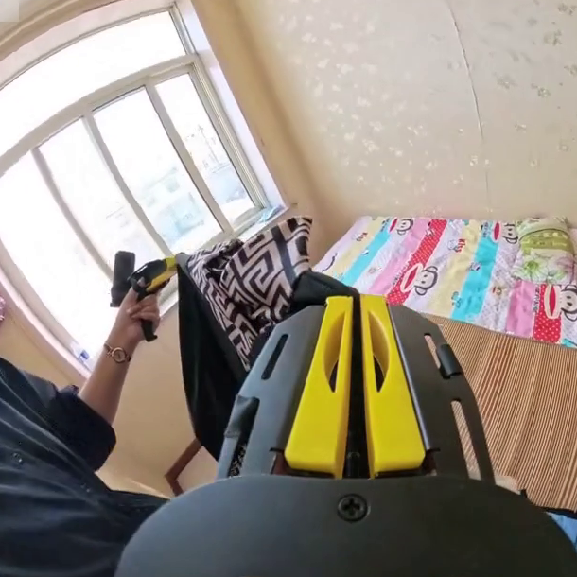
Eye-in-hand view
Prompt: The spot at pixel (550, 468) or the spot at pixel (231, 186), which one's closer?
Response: the spot at pixel (550, 468)

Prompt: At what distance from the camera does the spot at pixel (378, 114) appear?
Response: ~4.4 feet

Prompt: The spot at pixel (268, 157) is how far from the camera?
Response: ~6.3 feet

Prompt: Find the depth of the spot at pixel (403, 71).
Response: ~3.5 feet

